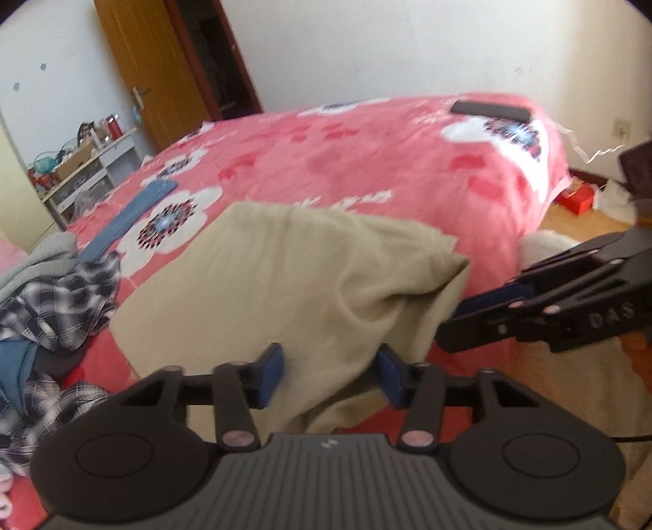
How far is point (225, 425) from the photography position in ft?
0.211

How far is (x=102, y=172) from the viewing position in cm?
162.2

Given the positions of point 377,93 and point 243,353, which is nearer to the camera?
point 243,353

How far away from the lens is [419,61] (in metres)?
1.127

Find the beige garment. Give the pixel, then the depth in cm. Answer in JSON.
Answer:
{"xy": [309, 281], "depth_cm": 20.2}

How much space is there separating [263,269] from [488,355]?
17.9 centimetres

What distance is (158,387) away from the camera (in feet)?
0.266

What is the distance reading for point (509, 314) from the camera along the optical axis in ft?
0.445

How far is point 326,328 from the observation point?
16.8 cm

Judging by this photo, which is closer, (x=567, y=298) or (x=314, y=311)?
(x=567, y=298)

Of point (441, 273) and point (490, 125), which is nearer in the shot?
point (441, 273)

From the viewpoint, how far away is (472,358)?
185 millimetres

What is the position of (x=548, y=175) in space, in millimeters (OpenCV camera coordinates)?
(404, -188, 426)

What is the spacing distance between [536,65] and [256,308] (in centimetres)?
142.2

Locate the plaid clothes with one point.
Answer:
[61,302]

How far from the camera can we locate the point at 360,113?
641 millimetres

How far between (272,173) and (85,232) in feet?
2.151

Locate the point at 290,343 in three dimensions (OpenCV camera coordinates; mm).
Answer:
(-21, 37, 170)

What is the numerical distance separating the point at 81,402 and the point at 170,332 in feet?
0.444
